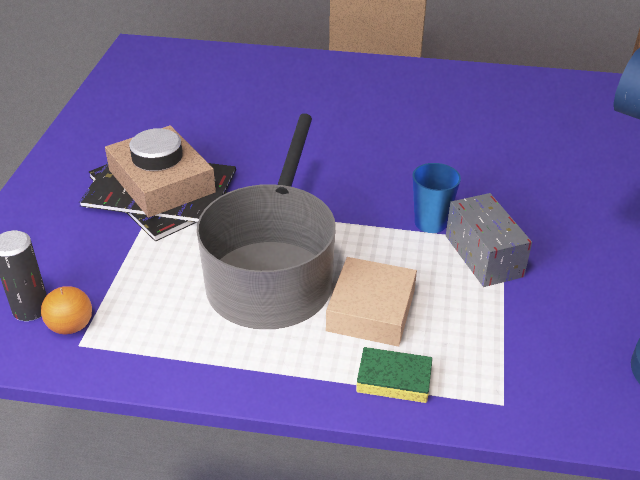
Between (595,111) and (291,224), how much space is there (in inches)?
29.14

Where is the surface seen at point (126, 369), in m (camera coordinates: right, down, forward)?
(-0.265, 0.177, 1.107)

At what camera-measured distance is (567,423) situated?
1.04 metres

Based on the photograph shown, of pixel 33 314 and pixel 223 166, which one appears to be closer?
pixel 33 314

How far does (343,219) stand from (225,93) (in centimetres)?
47.8

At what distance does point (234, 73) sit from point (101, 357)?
820 millimetres

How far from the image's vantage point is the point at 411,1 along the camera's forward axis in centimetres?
274.8

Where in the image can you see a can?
(21, 276)

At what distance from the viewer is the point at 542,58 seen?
364.5cm

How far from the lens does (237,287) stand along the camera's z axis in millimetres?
1118

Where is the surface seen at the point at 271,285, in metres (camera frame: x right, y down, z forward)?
(-0.066, 0.062, 1.107)

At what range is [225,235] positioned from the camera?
1.26 m

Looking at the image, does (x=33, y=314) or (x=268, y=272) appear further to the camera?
(x=33, y=314)

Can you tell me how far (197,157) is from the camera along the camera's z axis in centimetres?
136.9

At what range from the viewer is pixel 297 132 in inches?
51.74

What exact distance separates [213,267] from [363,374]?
0.835 feet

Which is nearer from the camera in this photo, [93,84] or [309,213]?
[309,213]

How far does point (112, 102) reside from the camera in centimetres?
164.7
